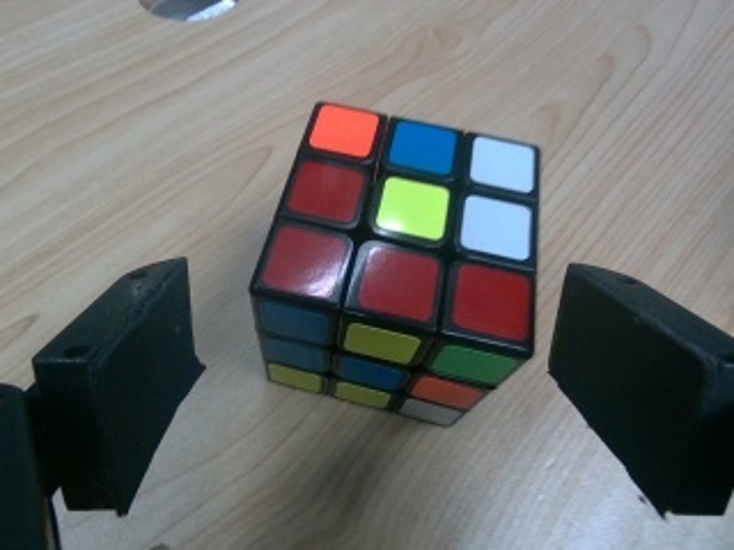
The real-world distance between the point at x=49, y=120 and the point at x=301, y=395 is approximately 15 centimetres.
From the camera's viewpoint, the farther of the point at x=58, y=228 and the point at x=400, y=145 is the point at x=58, y=228.
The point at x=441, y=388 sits 12 centimetres from the camera.
